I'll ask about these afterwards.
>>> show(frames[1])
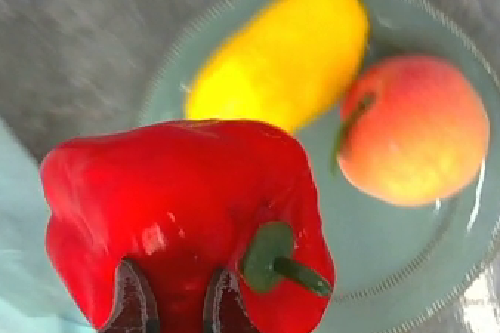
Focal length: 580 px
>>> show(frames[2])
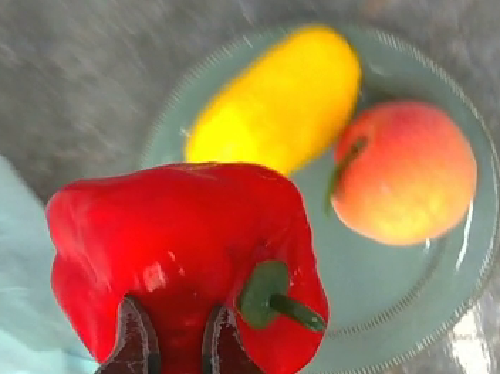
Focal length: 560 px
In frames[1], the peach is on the right.
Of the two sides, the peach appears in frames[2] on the right.
